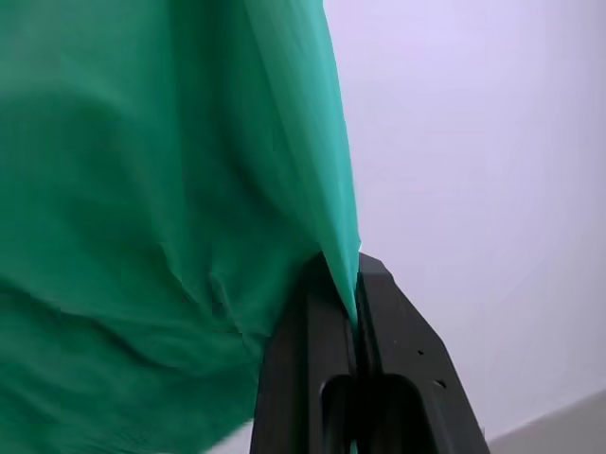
Give me the range from the camera to the surface at (126, 357). A rough figure will do.
11 centimeters
Compute the depth of the surface at (258, 263) in camera coordinates. A rough figure will do.
9 centimeters
More than 4 centimeters between the camera and the surface at (343, 319)? Reply YES or NO.
YES
From where this photo was taken, how far away is the surface at (274, 264)? A rough figure will do.
9 centimeters
So is the surface at (355, 264) further from the camera than 4 centimeters, would you say? Reply YES or NO.
YES
Distance between the surface at (274, 264) and the surface at (98, 322) please
A rough figure will do.
5 centimeters
Looking at this photo, is the surface at (98, 322) or the surface at (345, 346) farther from where the picture was taken?
the surface at (98, 322)
